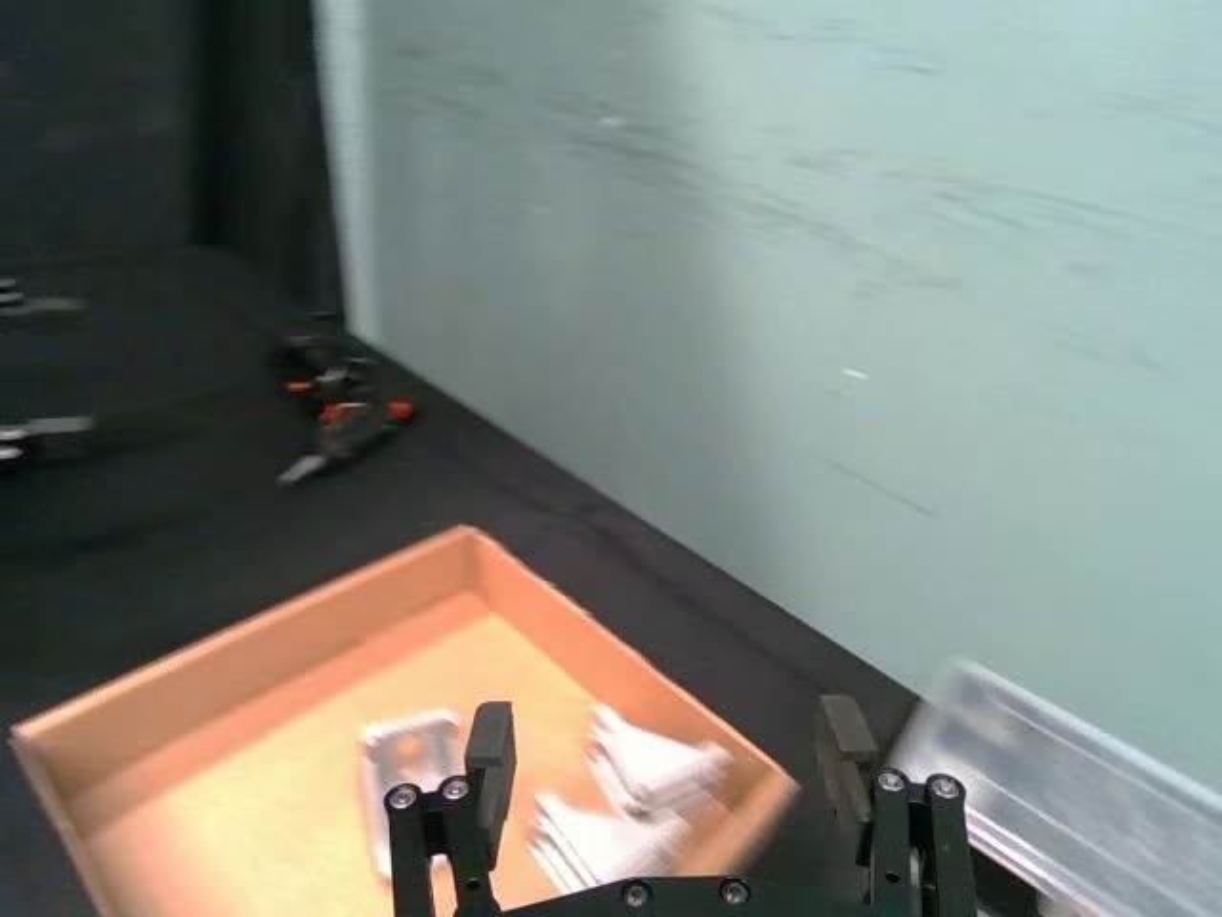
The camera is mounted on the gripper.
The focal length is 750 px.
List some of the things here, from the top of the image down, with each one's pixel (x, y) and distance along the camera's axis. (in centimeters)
1. black and orange tool: [352, 405], 50.0 cm
2. white folded cloth: [642, 772], 29.1 cm
3. orange cardboard box: [218, 776], 29.6 cm
4. clear plastic container: [1089, 820], 28.8 cm
5. white folded cloth: [575, 849], 26.0 cm

